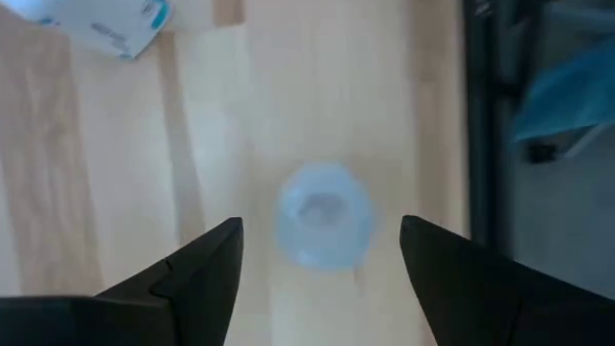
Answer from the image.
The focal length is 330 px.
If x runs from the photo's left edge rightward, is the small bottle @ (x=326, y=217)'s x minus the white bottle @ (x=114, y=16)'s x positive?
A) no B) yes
B) yes
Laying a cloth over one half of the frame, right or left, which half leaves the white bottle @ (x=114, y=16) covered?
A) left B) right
A) left
